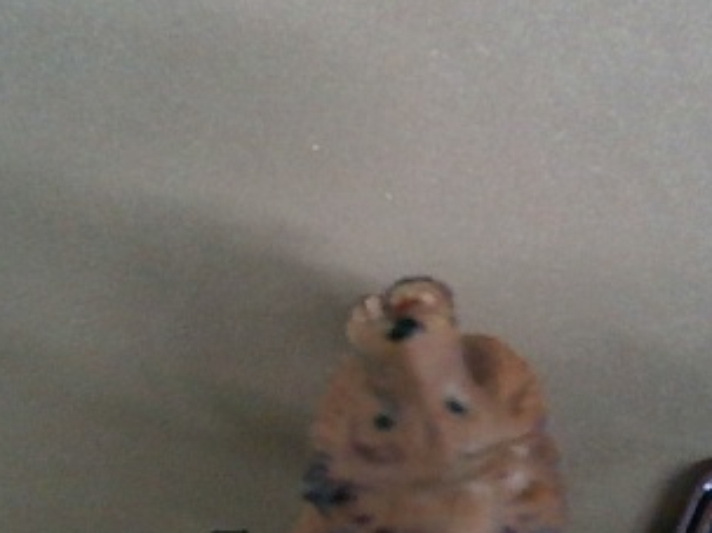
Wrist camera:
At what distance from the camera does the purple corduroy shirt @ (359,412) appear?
not in this picture
How much distance separates the camera from pixel (264,451)?
6.6 in
Can the camera see the brown-orange lion statue right now?
yes
